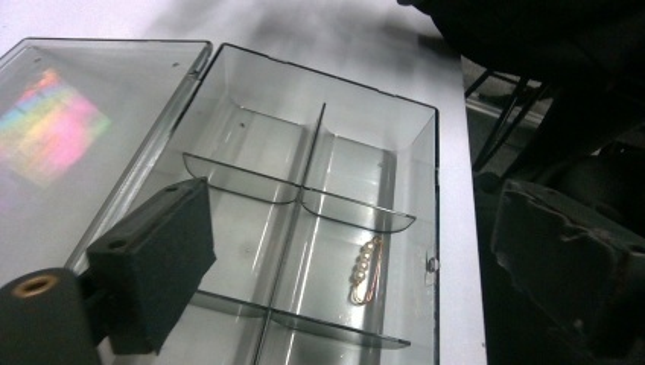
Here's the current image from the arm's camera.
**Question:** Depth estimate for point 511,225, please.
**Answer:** Approximately 8.0 centimetres

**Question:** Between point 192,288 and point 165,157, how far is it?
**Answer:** Approximately 7.5 centimetres

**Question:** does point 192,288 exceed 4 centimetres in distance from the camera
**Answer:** Yes

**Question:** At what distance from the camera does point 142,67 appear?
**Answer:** Approximately 21.2 centimetres

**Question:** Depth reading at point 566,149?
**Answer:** Approximately 35.6 centimetres

